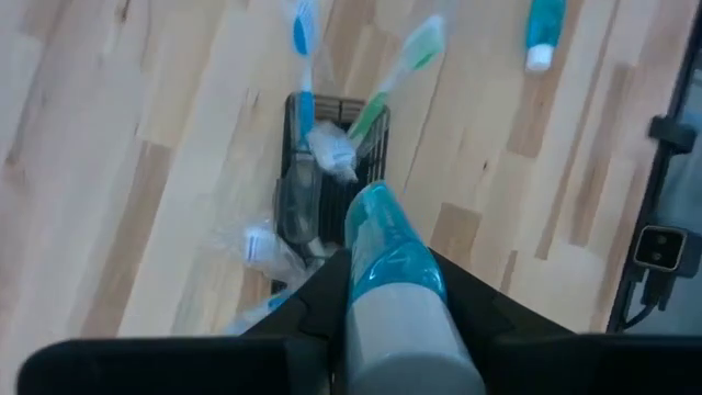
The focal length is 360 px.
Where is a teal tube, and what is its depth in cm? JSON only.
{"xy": [546, 15], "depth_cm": 36.4}
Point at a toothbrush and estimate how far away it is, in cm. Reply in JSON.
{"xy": [412, 53], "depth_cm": 36.0}
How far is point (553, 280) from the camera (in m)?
0.389
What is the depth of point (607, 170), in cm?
39.8
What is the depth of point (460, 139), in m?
0.370
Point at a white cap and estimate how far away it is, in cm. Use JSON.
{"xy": [540, 55], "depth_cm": 36.2}
